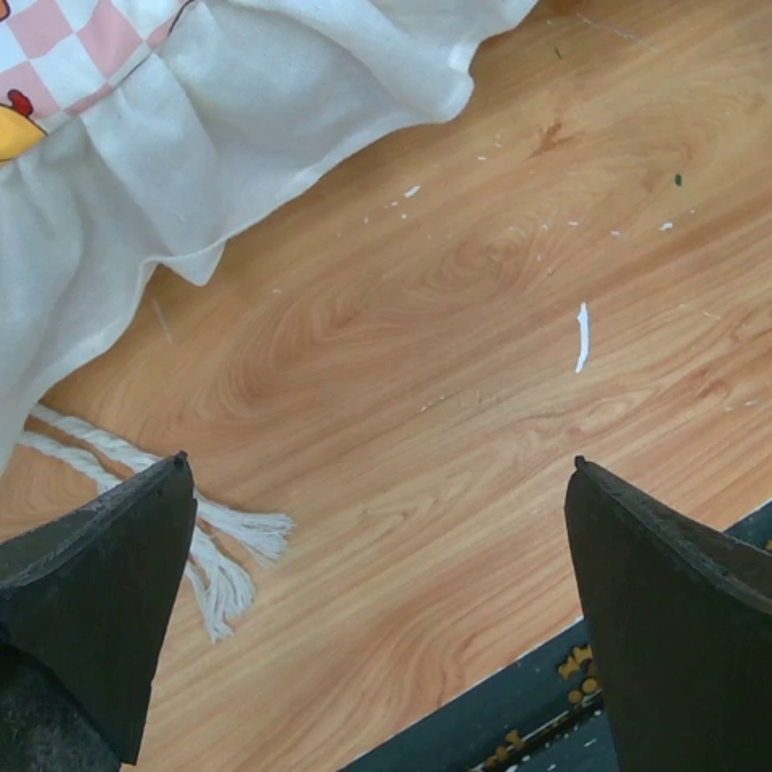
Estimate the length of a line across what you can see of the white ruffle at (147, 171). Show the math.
Physical size ≈ 6.4 cm
Edge pixels: (95, 105), (218, 260)
Size in the image = √((218 − 95)² + (260 − 105)²) = 198 px
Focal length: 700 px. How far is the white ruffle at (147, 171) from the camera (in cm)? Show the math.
Depth = focal length × physical size / size in the image = 700 × 6.4 / 198 = 22.6 cm
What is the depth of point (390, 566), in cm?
31.0
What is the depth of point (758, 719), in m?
0.07
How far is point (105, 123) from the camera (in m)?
0.21
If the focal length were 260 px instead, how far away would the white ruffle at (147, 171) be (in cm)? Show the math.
Depth = focal length × physical size / size in the image = 260 × 6.4 / 198 = 8.4 cm
